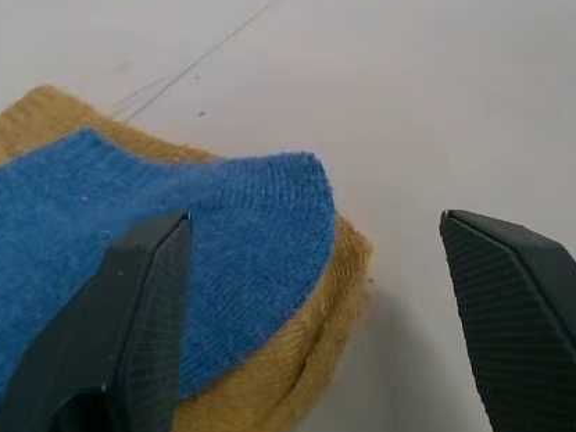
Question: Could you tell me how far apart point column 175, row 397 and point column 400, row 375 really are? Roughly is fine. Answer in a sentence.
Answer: Point column 400, row 375 lies at a distance from point column 175, row 397 of about 40 millimeters.

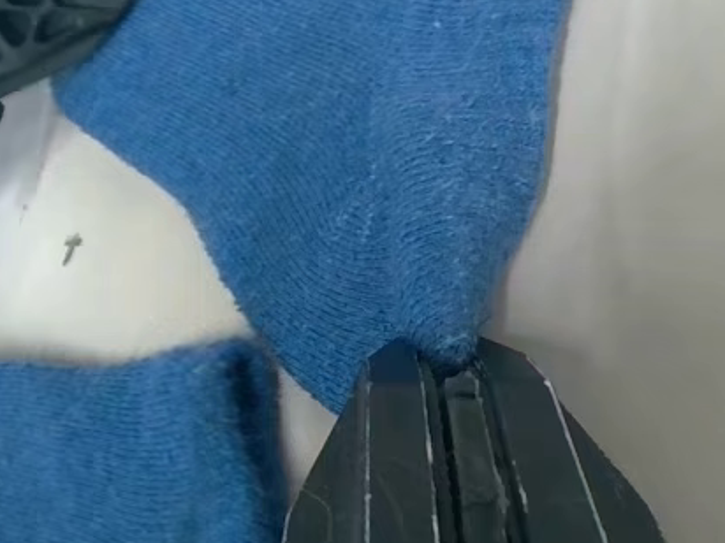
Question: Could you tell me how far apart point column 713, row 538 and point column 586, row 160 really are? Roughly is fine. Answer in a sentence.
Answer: Point column 586, row 160 lies at a distance from point column 713, row 538 of about 52 millimeters.

